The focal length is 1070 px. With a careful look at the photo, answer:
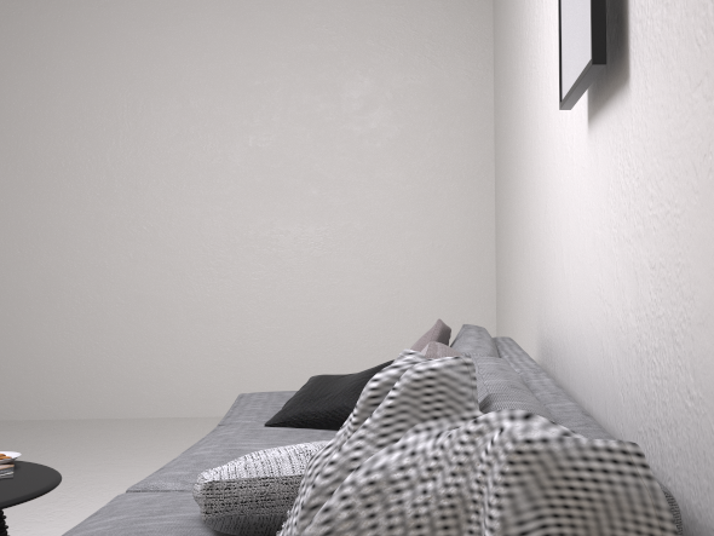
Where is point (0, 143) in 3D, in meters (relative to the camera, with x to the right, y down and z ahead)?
(-2.40, -0.85, 7.66)

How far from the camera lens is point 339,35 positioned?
748cm

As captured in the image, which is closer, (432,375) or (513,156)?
(432,375)

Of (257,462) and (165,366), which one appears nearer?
(257,462)

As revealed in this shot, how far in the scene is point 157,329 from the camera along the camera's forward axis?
7.57 m

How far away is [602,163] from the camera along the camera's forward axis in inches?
91.8

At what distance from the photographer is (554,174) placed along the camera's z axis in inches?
132

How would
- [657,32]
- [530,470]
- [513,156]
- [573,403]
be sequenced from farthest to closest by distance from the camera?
[513,156]
[573,403]
[657,32]
[530,470]

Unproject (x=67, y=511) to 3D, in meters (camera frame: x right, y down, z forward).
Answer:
(-1.18, 1.00, 4.61)

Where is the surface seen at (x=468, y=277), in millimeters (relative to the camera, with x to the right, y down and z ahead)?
(774, 67, 7393)

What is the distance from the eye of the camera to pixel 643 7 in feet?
5.98

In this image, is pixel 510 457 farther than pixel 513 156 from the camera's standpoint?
No

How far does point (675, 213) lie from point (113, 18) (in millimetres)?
6594

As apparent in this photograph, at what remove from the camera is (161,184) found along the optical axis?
7571 millimetres

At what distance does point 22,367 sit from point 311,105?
2.64 meters

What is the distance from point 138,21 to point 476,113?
239 centimetres

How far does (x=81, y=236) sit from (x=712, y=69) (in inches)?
263

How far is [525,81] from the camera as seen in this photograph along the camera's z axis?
14.8 feet

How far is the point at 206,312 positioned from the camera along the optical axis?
754cm

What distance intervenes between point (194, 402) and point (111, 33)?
8.48ft

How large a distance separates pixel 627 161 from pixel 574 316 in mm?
940

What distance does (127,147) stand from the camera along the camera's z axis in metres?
7.59

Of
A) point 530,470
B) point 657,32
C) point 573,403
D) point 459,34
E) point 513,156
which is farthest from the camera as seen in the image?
point 459,34
